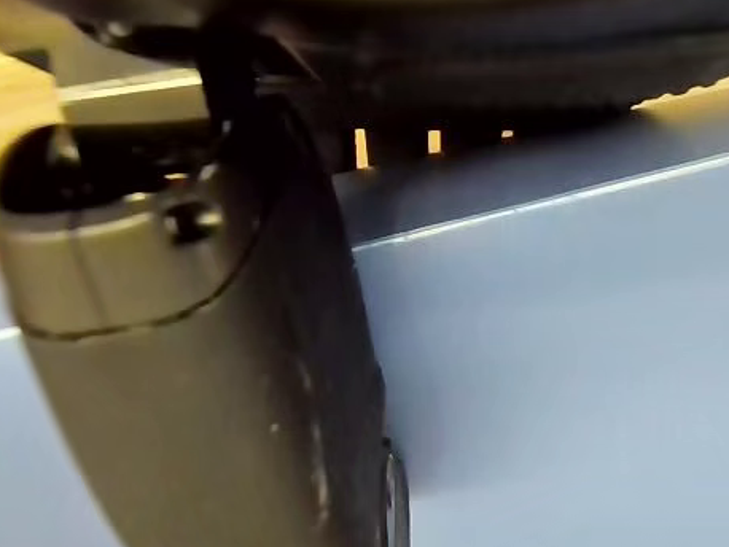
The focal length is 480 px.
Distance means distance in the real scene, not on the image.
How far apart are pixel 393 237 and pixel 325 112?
2.1 centimetres

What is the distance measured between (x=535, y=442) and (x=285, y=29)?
9.0cm

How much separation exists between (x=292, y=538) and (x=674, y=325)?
0.074 metres

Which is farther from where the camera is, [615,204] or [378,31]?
[615,204]

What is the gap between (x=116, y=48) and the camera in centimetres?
5.2

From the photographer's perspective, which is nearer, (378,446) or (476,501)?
(378,446)

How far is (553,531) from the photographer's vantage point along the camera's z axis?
114 millimetres

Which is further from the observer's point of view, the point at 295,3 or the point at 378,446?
the point at 378,446

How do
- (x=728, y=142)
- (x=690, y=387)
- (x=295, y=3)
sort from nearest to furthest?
(x=295, y=3) → (x=728, y=142) → (x=690, y=387)

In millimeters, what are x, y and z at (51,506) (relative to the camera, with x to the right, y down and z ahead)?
(-68, 51, 110)

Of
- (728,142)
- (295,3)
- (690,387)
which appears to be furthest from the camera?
(690,387)

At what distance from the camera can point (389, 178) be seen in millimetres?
83

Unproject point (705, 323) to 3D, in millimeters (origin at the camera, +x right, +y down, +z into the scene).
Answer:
(63, 9, 85)

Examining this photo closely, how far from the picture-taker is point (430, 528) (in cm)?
11.2

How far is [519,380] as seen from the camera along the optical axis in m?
0.091

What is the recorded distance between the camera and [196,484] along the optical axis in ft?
0.188

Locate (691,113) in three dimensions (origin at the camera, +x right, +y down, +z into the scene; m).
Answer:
(0.056, -0.027, 0.077)

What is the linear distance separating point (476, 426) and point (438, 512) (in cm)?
2.6

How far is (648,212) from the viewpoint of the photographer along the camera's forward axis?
0.073m

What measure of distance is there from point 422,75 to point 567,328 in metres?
0.054

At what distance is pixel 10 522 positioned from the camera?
0.113 metres

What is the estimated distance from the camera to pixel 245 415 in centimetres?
5.5

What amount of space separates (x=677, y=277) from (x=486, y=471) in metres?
0.056
